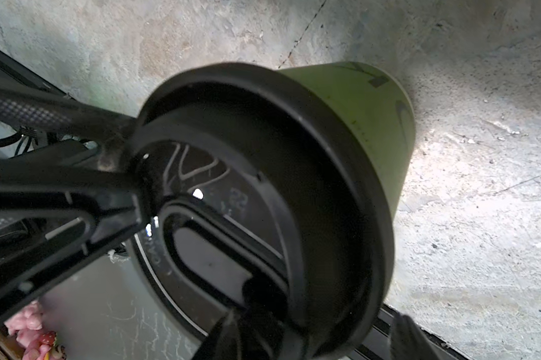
[request] How much must you move, and which ways, to put your fingers on the black sip lid at [267, 238] in metres? Answer in a sentence.
[reply] Along the gripper's own axes, the black sip lid at [267, 238] is offset from the fingertips by 0.009 m to the left, 0.035 m up and 0.002 m back.
